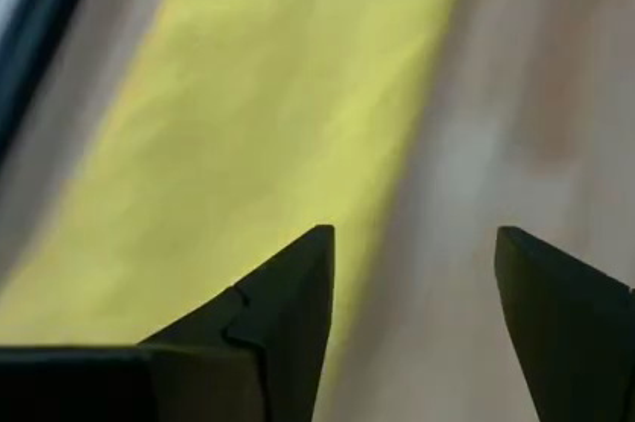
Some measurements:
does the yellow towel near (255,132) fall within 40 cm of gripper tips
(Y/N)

Y

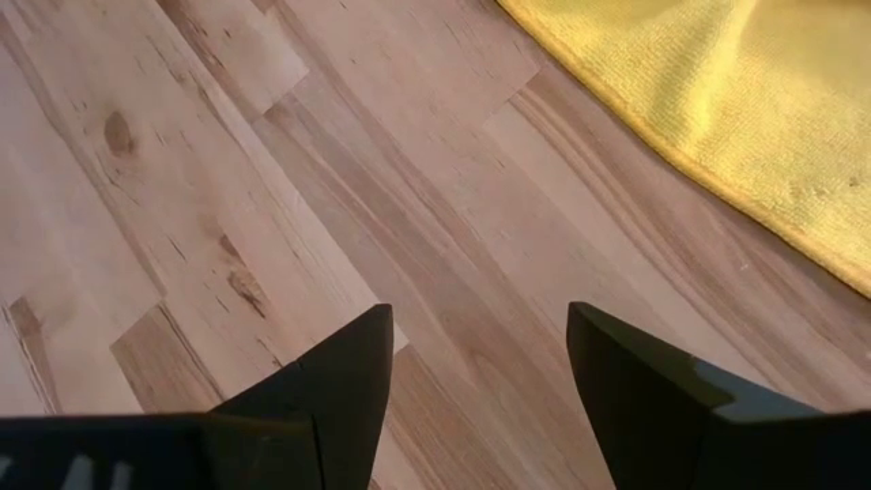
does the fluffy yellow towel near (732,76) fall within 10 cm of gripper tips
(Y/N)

N

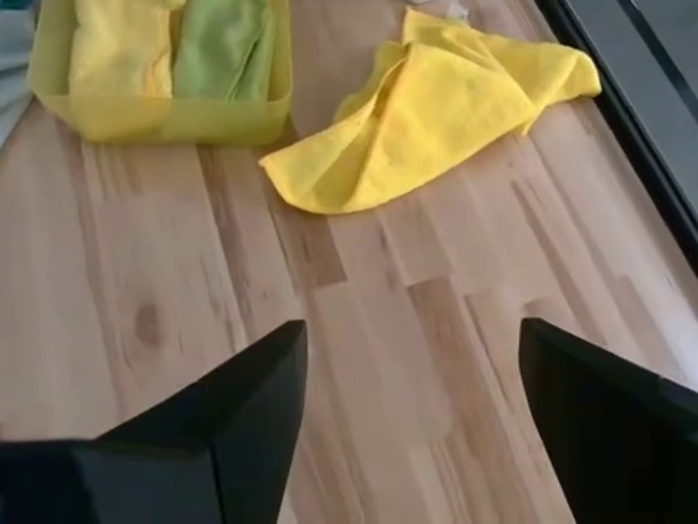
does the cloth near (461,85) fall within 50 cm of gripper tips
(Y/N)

Y

